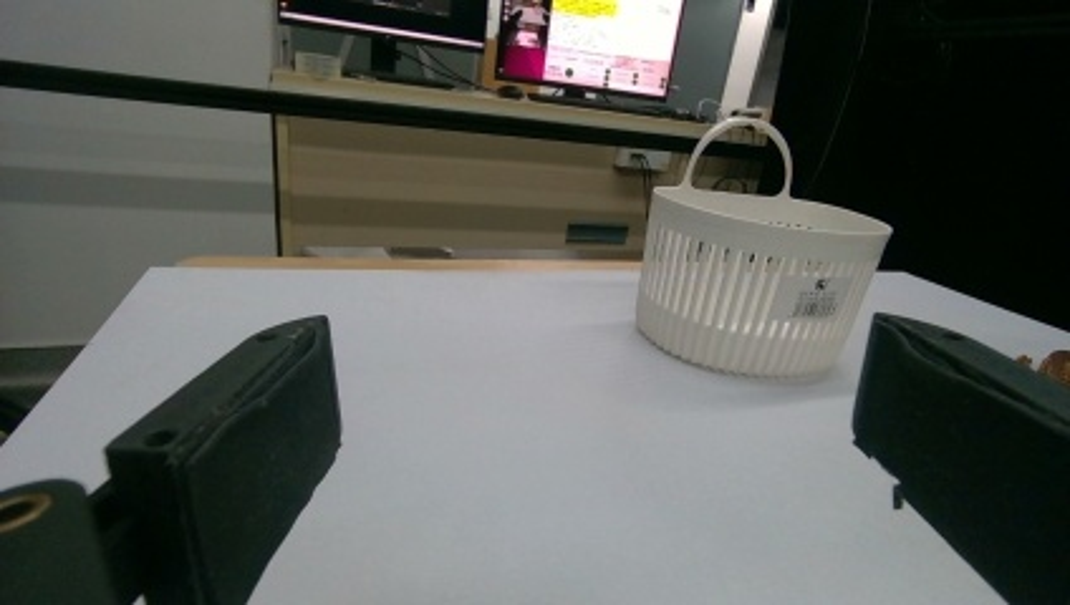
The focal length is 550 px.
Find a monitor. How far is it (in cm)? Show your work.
Pixel: (581, 46)
Opposite edges: (498, 50), (675, 50)
Span in pixels = 675 - 498 = 177 px
Actual span ~ 60.9 cm
Depth = focal length * actual span / span in pixels = 550 * 60.9 / 177 = 189.2 cm
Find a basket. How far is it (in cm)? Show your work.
Pixel: (760, 260)
Opposite edges: (651, 210), (861, 298)
Span in pixels = sqrt((861 - 651)**2 + (298 - 210)**2) = 228 px
Actual span ~ 14.4 cm
Depth = focal length * actual span / span in pixels = 550 * 14.4 / 228 = 34.7 cm
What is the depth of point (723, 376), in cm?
35.5
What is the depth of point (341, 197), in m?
1.42
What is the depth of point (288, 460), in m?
0.07
